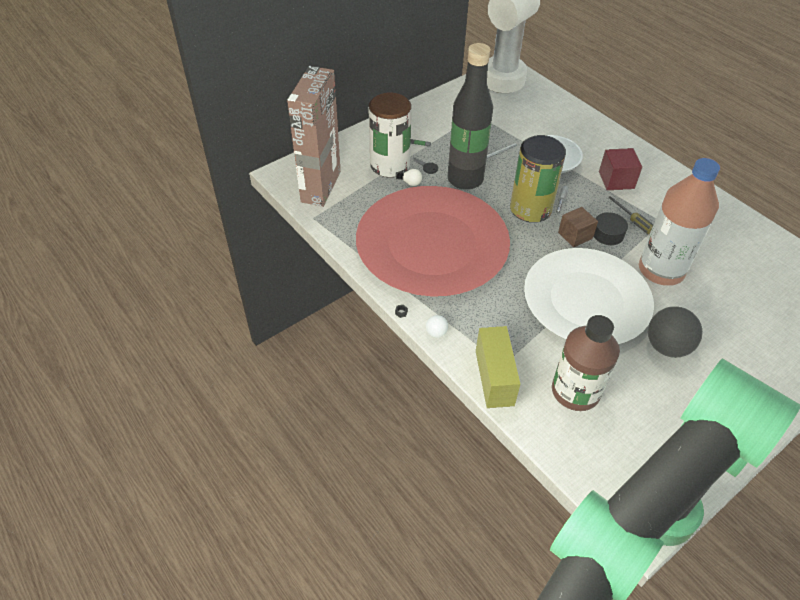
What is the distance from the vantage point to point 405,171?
3.804ft

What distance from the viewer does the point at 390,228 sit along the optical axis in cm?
107.7

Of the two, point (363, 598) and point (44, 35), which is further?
point (44, 35)

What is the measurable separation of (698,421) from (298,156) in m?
0.709

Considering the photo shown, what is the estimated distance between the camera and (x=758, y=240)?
3.536 feet

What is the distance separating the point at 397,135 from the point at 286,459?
773mm

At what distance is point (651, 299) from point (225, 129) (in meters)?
0.771

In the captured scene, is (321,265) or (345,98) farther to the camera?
(321,265)

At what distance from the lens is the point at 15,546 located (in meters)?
1.396

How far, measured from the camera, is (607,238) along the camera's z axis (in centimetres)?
105.7

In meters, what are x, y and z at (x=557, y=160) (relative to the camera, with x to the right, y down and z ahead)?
(0.223, -0.198, 1.005)

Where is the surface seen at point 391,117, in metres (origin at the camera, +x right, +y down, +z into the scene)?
(-0.013, -0.274, 1.065)

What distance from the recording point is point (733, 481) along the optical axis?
82.6cm

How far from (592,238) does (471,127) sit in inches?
9.75

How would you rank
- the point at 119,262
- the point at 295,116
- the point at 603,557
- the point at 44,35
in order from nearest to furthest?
the point at 603,557 < the point at 295,116 < the point at 119,262 < the point at 44,35

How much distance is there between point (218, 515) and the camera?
4.728 feet

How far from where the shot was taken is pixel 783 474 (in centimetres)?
151.4
